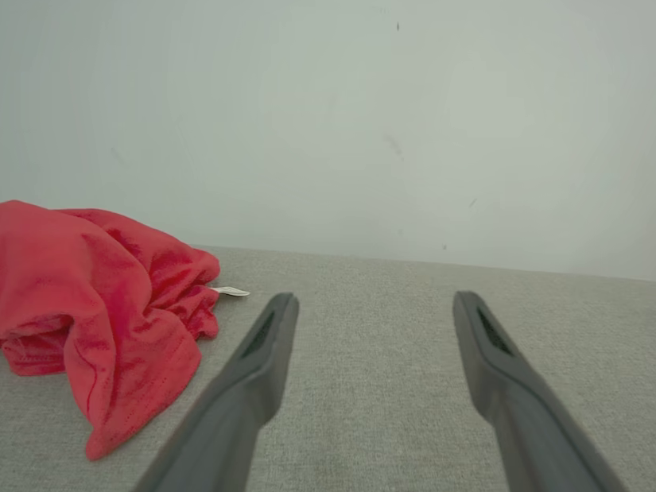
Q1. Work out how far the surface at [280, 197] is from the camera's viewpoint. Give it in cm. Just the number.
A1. 64.9

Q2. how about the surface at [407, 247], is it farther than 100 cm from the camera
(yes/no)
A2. no

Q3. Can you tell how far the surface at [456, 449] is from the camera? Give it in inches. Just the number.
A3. 8.0

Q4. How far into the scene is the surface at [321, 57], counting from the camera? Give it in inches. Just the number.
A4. 22.0

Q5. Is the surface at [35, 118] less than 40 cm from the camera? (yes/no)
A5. no

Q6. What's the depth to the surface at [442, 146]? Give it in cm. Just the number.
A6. 61.9

